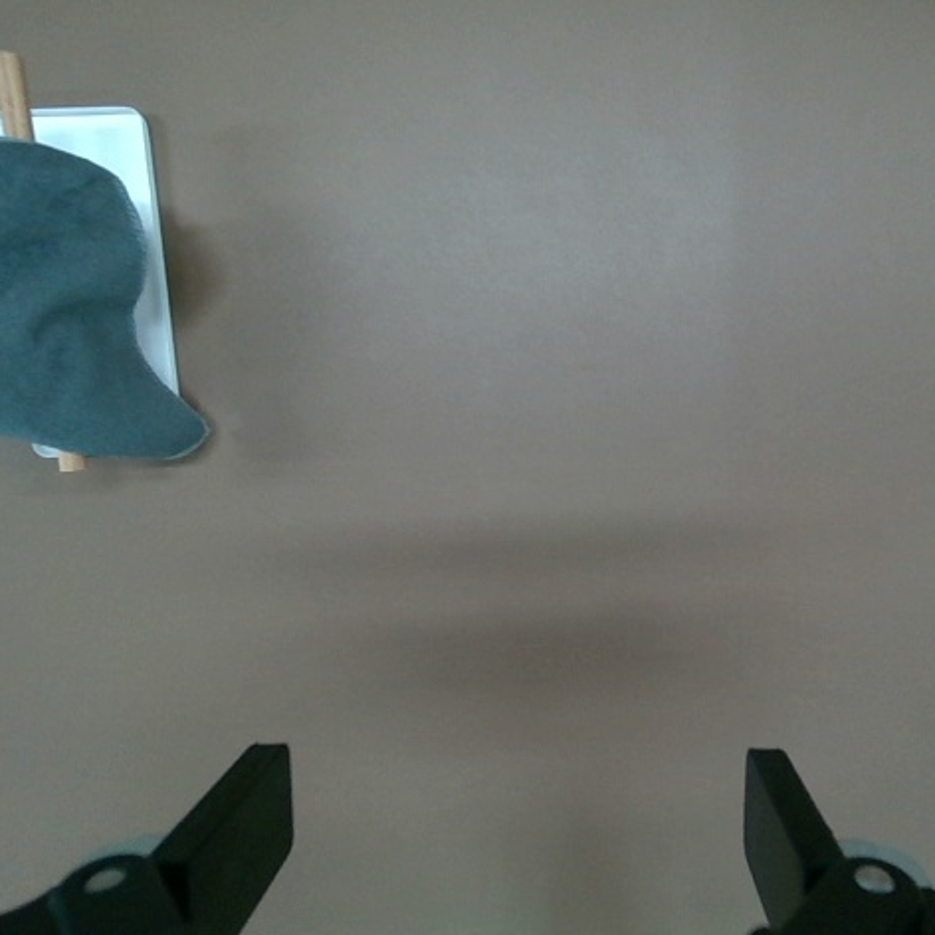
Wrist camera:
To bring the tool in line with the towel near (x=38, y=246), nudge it left.
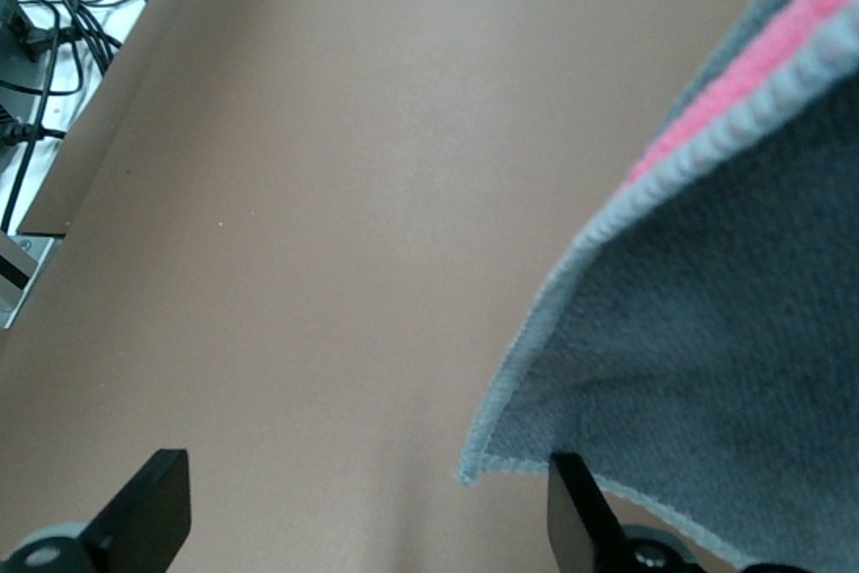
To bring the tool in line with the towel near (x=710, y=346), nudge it right.
